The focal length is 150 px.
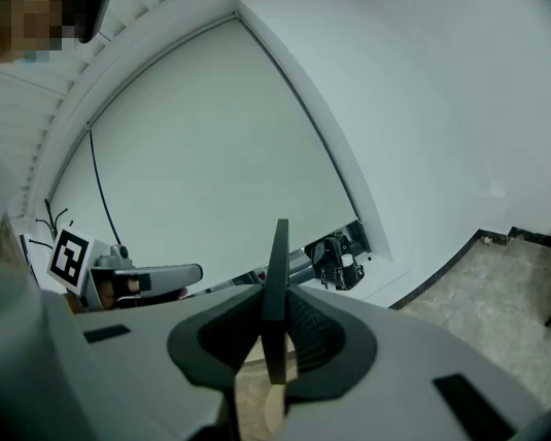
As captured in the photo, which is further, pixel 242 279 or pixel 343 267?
pixel 242 279

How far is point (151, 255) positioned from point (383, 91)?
1.82 metres

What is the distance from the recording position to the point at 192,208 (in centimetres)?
90.7

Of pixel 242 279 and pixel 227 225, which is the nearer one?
pixel 227 225

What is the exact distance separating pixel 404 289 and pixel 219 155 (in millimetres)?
1421

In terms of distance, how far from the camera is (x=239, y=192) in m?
0.89

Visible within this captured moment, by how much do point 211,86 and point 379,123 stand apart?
1059mm

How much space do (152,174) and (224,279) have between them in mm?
859

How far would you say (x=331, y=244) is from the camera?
33.62 inches

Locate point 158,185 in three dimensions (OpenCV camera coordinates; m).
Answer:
(-0.790, -0.221, 0.892)

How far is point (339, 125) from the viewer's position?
24.90 inches

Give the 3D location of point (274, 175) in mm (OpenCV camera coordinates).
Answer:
(-7, -258, 871)

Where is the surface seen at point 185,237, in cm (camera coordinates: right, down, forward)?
(-58.0, 11.5, 93.5)

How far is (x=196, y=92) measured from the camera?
0.80 meters

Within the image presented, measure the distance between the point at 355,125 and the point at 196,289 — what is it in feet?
4.54

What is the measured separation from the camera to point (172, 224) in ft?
3.04

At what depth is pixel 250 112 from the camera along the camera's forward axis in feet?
2.69

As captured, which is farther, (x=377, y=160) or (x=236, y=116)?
(x=236, y=116)

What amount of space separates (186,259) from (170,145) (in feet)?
2.49

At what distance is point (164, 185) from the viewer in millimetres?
891

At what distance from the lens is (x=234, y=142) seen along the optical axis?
0.85 m
